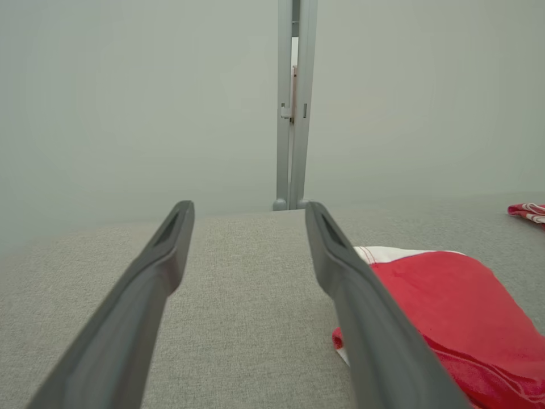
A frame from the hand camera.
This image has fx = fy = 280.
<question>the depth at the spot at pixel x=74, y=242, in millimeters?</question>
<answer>385 mm</answer>
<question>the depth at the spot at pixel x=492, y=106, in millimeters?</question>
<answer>778 mm</answer>
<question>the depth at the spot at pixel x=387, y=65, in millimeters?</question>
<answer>673 mm</answer>
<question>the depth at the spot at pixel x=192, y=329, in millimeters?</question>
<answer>255 mm</answer>
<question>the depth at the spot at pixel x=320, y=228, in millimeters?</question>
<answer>96 mm</answer>
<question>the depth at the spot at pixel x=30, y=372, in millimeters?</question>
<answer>211 mm</answer>
